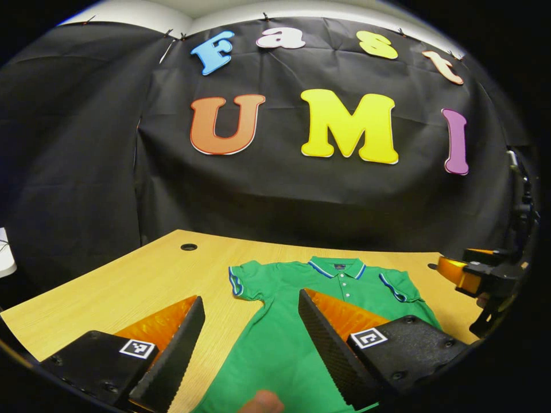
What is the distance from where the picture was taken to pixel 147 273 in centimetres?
31.9

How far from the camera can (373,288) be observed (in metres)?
0.328

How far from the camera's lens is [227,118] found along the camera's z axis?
22.37 inches

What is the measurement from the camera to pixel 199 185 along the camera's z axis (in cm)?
62.6

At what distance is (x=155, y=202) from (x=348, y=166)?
29.21 inches

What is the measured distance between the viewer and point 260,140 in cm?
56.3

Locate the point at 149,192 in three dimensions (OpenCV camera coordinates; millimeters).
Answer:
(-526, -71, 641)

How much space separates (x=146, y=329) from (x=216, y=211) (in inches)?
23.40

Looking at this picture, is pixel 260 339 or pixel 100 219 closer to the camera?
pixel 260 339

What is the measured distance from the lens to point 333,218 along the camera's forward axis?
1.850ft

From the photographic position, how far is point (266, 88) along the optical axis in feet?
1.743

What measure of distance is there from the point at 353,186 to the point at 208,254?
0.479 m

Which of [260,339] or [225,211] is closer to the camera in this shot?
[260,339]

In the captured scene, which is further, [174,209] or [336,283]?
[174,209]

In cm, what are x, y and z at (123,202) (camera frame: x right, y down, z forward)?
(-64.9, -2.2, 59.1)

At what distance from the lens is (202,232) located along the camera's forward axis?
660 millimetres

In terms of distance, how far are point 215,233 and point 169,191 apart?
27.8 centimetres

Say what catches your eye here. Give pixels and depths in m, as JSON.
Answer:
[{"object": "green shirt", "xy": [282, 324], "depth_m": 0.236}, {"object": "wooden table", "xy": [130, 287], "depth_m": 0.255}]
